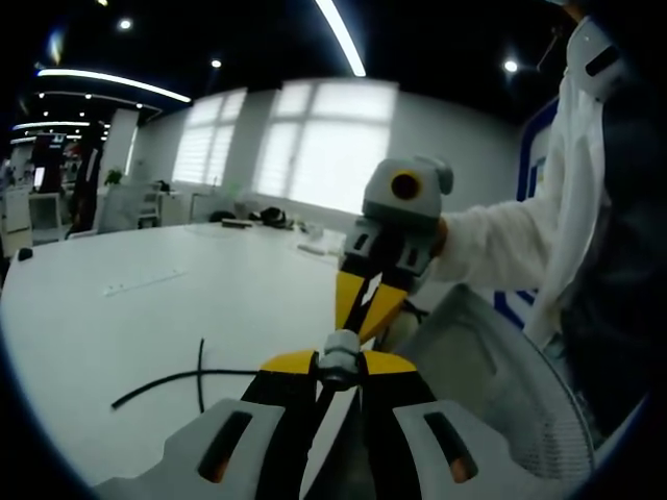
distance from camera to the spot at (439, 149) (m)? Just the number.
2.055
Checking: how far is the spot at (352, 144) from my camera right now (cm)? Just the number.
233.3
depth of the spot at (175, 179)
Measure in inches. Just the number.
125.7
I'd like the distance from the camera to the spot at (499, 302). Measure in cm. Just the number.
162.4
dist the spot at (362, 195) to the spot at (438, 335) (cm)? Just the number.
227.1
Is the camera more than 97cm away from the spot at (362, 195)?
Yes.
